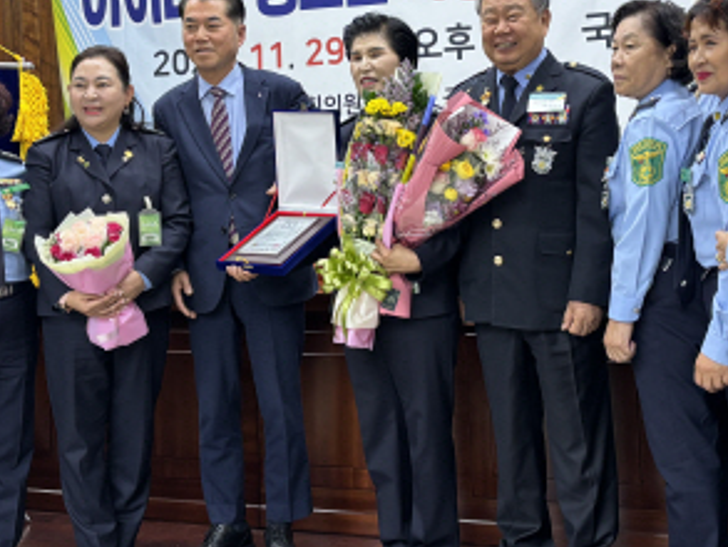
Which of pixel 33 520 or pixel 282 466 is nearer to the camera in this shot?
pixel 282 466

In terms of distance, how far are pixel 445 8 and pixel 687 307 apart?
2562 mm

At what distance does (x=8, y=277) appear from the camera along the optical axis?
315cm

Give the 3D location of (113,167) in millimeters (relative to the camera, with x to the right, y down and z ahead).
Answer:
(-690, -293, 3139)

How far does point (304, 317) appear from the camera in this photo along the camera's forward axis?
136 inches

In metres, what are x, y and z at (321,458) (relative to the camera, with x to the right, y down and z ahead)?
(-0.13, 0.58, 3.66)

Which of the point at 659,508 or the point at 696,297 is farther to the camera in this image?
the point at 659,508

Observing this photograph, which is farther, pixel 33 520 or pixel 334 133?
pixel 33 520

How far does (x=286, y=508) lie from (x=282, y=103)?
114cm

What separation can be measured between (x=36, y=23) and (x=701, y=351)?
433 cm

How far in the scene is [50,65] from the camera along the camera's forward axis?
5814mm

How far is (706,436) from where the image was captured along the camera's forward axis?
105 inches

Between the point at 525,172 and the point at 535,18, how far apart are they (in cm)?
38

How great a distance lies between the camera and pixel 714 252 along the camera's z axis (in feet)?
8.25

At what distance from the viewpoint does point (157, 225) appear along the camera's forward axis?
3.13 meters

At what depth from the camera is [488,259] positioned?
2800 mm

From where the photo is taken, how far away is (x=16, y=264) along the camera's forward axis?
3176mm

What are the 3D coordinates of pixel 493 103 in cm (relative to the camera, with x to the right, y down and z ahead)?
(33, -43, 285)

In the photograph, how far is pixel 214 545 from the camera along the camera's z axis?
3320mm

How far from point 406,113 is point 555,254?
50 centimetres

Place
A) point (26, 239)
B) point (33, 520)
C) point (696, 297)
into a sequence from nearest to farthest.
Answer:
point (696, 297)
point (26, 239)
point (33, 520)

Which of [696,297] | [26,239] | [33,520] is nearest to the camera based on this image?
[696,297]

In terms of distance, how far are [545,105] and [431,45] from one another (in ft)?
7.42
